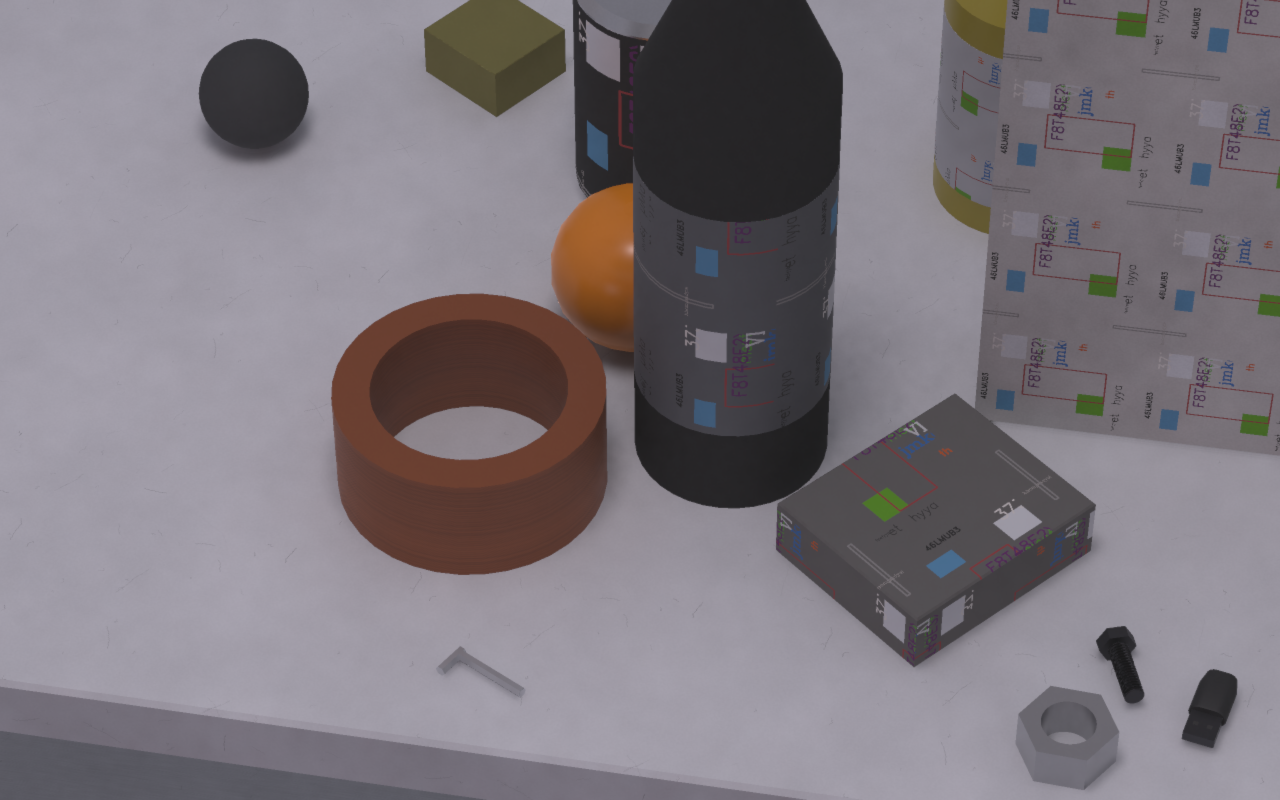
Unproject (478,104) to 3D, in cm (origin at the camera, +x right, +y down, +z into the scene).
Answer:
(-6.9, -12.7, 172.0)

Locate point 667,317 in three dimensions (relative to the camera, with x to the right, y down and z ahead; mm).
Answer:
(10, -31, 1494)

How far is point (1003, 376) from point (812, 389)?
86mm

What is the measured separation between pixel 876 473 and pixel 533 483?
13.2 centimetres

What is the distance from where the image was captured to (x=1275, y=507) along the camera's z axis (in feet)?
5.093

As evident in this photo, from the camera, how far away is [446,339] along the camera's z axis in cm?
156.4

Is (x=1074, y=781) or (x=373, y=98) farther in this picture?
(x=373, y=98)

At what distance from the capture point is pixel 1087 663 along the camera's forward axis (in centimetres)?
149.6

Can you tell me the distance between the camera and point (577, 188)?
5.522ft

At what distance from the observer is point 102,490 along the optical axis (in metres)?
1.560

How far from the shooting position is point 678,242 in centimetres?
146.2

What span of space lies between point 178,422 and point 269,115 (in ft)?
0.512

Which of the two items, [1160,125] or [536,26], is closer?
[1160,125]

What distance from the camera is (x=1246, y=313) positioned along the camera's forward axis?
4.991 feet

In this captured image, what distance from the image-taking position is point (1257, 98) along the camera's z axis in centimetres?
144.7

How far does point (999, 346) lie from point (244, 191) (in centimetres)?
33.7

